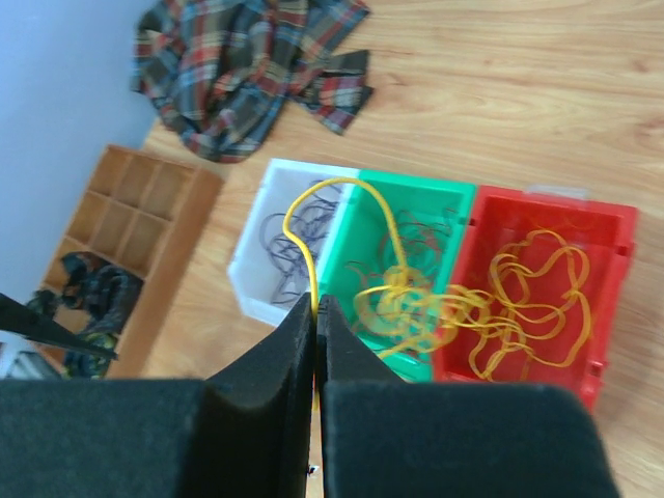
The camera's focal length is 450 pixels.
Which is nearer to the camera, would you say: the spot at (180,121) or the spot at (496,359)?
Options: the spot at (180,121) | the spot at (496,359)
the spot at (496,359)
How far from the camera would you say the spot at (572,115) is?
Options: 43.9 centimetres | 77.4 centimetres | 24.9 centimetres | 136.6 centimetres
43.9 centimetres
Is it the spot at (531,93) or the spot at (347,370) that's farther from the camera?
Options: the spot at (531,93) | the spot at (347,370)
the spot at (531,93)
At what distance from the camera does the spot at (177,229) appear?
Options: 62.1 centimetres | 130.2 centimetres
62.1 centimetres
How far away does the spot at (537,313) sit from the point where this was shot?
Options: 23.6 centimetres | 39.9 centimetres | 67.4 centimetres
39.9 centimetres
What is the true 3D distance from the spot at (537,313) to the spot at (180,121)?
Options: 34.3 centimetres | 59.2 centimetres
59.2 centimetres
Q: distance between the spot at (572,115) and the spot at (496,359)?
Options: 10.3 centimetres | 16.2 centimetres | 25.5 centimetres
25.5 centimetres
